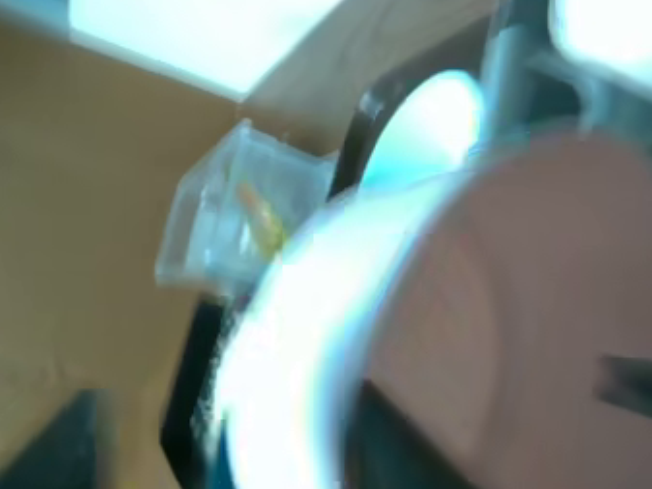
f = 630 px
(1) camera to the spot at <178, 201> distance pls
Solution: 803 millimetres.
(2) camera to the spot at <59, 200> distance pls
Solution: 1073 millimetres.
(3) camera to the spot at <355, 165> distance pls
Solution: 553 millimetres.
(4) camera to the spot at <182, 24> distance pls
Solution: 969 millimetres.
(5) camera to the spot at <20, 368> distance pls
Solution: 1042 millimetres.
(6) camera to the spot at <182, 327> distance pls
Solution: 1148 millimetres.
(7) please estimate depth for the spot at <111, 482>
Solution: 1105 millimetres.
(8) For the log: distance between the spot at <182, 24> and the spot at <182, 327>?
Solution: 541 millimetres.
